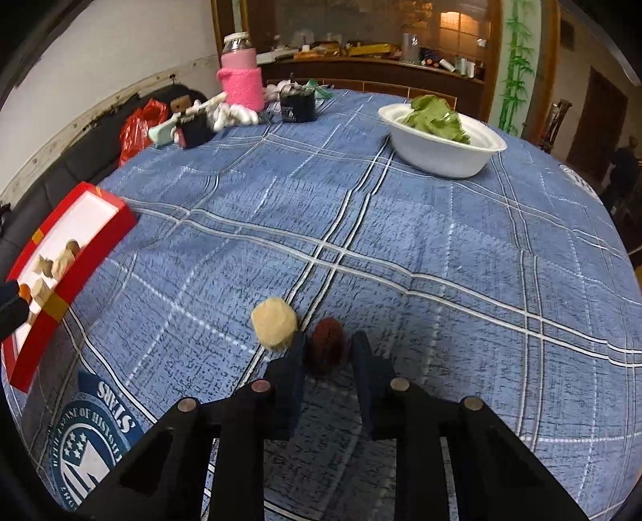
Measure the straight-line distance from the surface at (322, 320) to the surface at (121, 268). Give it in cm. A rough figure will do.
19 cm
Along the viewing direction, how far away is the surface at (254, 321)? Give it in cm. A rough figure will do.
12 cm
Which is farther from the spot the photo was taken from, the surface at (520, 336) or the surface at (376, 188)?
the surface at (376, 188)
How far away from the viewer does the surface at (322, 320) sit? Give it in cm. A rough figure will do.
13 cm
